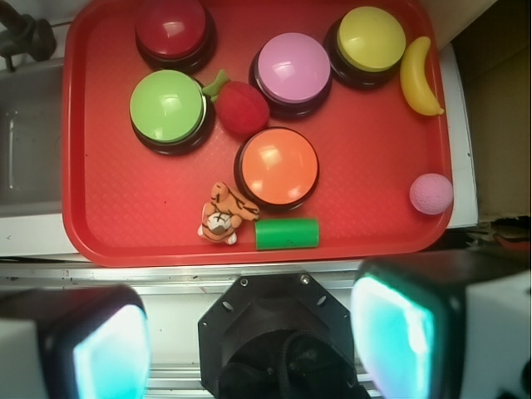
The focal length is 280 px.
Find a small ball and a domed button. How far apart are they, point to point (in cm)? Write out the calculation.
Small ball: at (431, 193), depth ≈ 26.6 cm
Domed button: at (291, 68), depth ≈ 26.9 cm
Difference in the image plane ≈ 18.8 cm
Depth difference = 26.9 − 26.6 = 0.3 cm
Straight-line distance = √(difference in the image plane² + depth difference²) = √(18.8² + 0.3²) = 18.8 cm
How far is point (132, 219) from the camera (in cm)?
29.1
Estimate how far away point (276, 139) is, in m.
0.27
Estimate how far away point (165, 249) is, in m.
0.29
